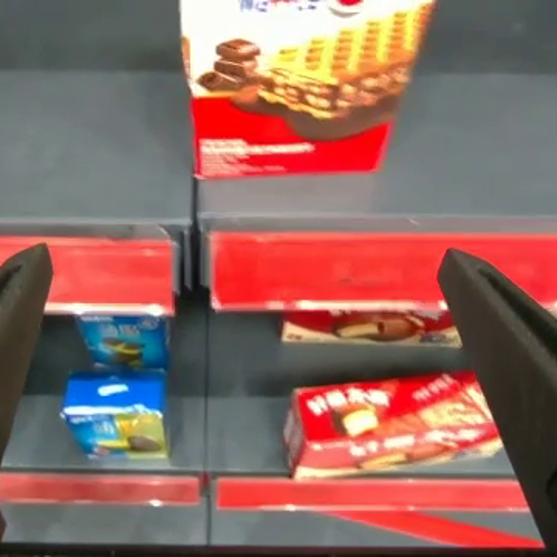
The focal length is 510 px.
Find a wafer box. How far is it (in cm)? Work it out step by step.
Position in the image: (299, 64)
Edge pixels: (191, 88), (406, 88)
Size in the image = 406 - 191 = 215 px
True size ≈ 9.6 cm
Distance = focal length × true size / size in the image = 510 × 9.6 / 215 = 22.8 cm
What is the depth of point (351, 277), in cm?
24.8
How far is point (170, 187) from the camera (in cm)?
26.0
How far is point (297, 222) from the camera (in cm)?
24.6
